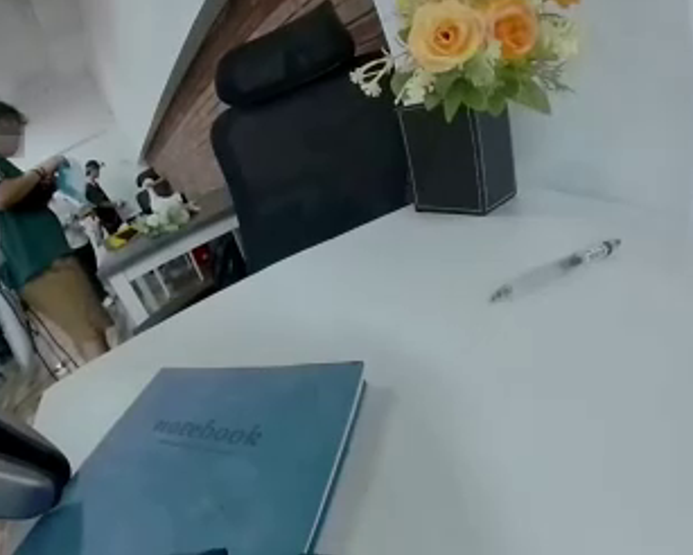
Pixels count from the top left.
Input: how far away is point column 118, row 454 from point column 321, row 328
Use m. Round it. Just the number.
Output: 0.15
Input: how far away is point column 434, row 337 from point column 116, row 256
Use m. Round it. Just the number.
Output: 1.15
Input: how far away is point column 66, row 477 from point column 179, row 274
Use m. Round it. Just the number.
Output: 3.40
